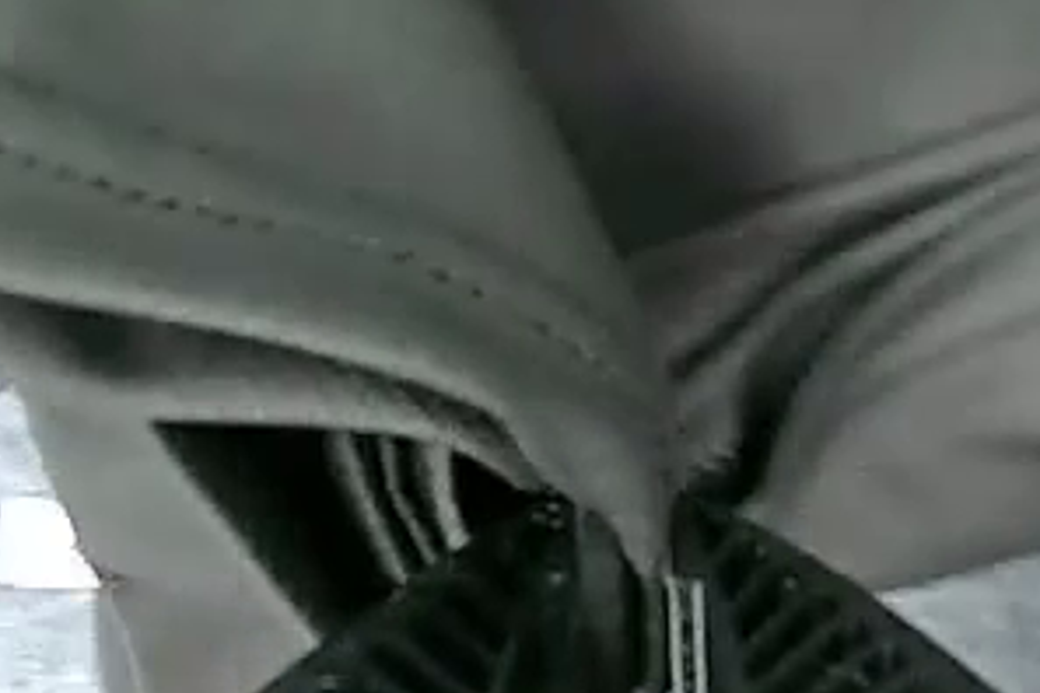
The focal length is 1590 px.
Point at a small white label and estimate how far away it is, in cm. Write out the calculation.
Position in the image: (36, 551)
Endpoints: (43, 495), (43, 589)
Size in pixels = 589 - 495 = 94 px
True size ≈ 1.5 cm
Depth = focal length × true size / size in pixels = 1590 × 1.5 / 94 = 25.4 cm
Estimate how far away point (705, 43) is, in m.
0.21
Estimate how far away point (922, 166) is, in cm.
20.9
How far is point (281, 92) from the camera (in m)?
0.14
